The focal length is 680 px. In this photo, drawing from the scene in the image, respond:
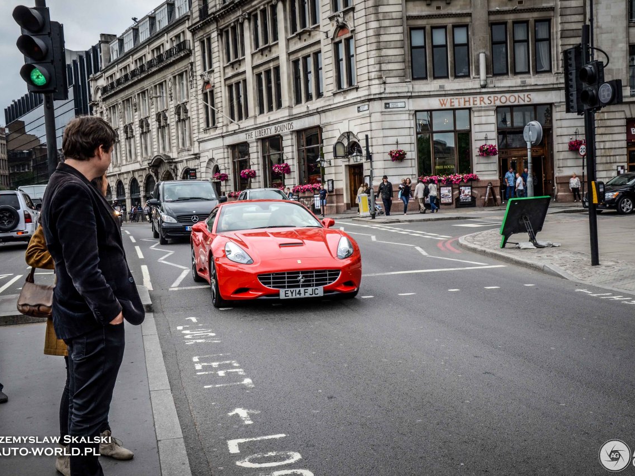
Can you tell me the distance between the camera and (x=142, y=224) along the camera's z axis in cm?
4727

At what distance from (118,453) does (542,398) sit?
2.82 metres

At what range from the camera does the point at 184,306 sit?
9083 millimetres

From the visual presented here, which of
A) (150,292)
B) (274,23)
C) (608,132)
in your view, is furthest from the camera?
(274,23)

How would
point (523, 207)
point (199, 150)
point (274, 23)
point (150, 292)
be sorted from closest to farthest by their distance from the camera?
point (150, 292)
point (523, 207)
point (274, 23)
point (199, 150)

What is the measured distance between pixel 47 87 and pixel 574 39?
3303 cm

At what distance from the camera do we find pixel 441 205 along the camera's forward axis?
34332 millimetres

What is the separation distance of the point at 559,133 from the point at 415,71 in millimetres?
7990

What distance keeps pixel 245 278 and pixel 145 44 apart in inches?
2567

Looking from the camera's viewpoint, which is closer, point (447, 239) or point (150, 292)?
point (150, 292)

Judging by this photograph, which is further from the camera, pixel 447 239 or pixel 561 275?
pixel 447 239

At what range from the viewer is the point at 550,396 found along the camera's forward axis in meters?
4.75

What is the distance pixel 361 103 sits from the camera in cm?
3498

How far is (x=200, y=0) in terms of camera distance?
5350 cm

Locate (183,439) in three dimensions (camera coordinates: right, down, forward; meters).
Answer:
(-0.81, 1.21, 4.10)

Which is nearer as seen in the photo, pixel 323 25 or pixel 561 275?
pixel 561 275

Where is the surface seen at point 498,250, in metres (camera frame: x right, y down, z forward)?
(3.75, 0.26, 14.04)

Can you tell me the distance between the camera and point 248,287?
8.22m

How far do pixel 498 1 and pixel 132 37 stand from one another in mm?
50116

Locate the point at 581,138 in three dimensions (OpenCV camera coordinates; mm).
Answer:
(13382, -5016, 34345)

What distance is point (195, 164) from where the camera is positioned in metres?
57.5

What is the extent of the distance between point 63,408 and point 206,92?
168ft

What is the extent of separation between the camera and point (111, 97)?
79232mm
